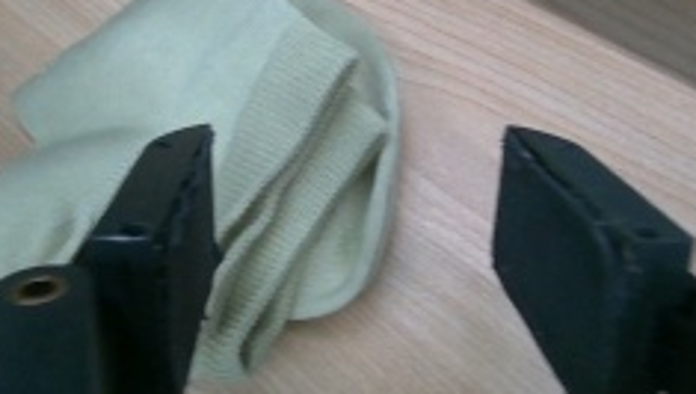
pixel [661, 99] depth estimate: 159 mm
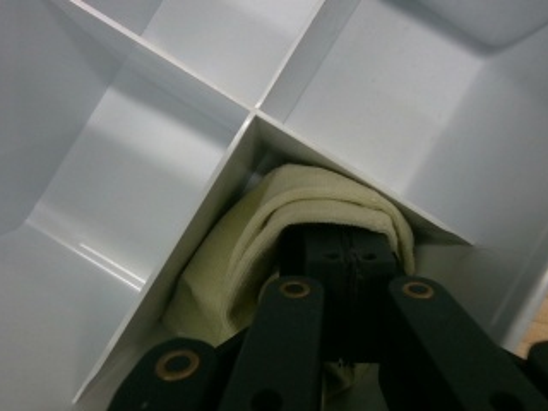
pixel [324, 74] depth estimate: 138 mm
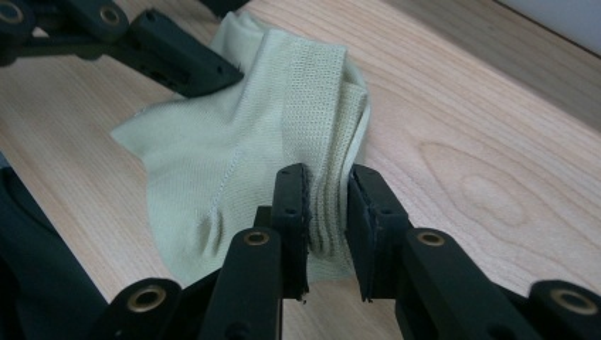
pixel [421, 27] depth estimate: 133 mm
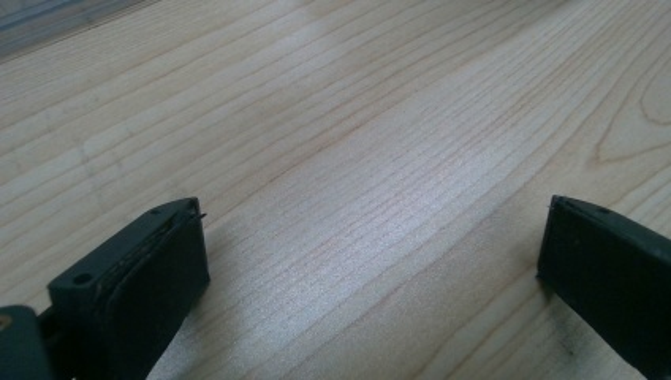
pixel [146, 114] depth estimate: 121 mm
